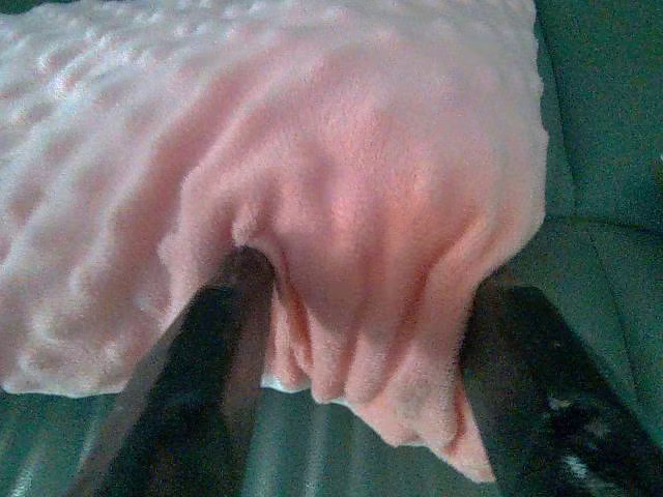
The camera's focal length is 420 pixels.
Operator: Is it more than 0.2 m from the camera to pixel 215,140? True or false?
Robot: False
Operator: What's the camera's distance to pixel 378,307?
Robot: 0.092 m
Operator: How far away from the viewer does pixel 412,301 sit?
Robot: 0.090 m
